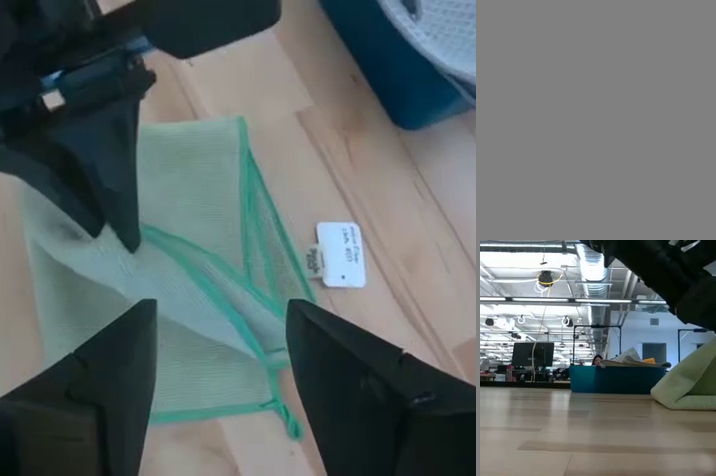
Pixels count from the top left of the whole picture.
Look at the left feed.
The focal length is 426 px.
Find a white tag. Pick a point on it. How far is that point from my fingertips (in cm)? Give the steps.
Where the fingertips would meet: pixel (225, 313), depth ≈ 10.9 cm
White tag: pixel (338, 256), depth ≈ 31.9 cm
Forward = object depth - fingertip depth = 31.9 - 10.9 = 21.0 cm
Right of the fingertips ≈ 10.6 cm
Down from the fingertips ≈ -0.7 cm
Total distance = √(forward² + right² + down²) = √(21.0² + 10.6² + (-0.7)²) = 23.5 cm
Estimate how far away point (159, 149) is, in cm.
31.6
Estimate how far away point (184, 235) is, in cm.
30.8
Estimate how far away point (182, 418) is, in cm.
28.3
